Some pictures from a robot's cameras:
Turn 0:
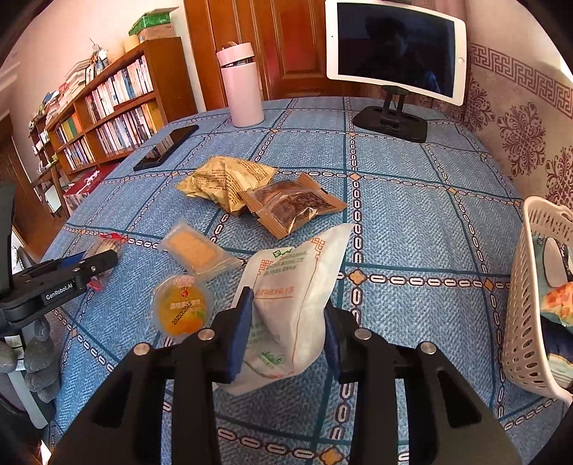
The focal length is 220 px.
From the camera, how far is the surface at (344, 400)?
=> Along the camera's viewing axis, the surface at (344, 400) is 0.098m out.
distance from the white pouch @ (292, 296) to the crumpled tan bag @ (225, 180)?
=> The direct distance between the white pouch @ (292, 296) and the crumpled tan bag @ (225, 180) works out to 0.141m.
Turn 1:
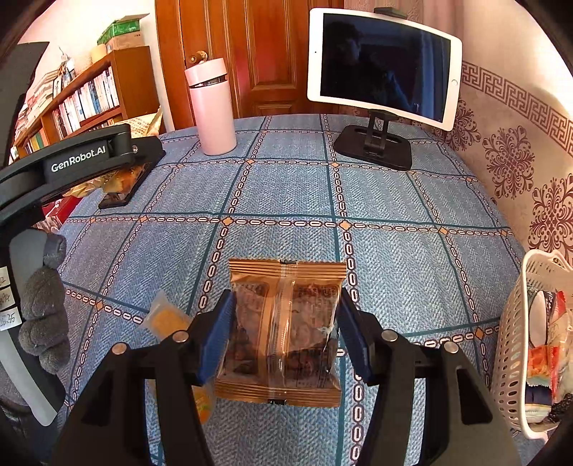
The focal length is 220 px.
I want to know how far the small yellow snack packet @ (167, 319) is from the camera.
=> From the lens, the small yellow snack packet @ (167, 319) is about 0.143m away.
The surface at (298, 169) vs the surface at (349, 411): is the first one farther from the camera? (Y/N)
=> Y
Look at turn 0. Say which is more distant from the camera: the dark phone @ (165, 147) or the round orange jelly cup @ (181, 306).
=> When the dark phone @ (165, 147) and the round orange jelly cup @ (181, 306) are compared by camera distance, the farther is the dark phone.
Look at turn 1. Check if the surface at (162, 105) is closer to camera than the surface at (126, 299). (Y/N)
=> N
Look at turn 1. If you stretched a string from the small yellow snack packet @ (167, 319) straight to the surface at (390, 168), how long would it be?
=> The surface at (390, 168) lies at a distance from the small yellow snack packet @ (167, 319) of about 0.343m.
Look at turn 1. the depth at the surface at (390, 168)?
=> The camera sees the surface at (390, 168) at a depth of 0.302m.
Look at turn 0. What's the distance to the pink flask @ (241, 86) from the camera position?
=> The distance between the lens and the pink flask @ (241, 86) is 0.320m.
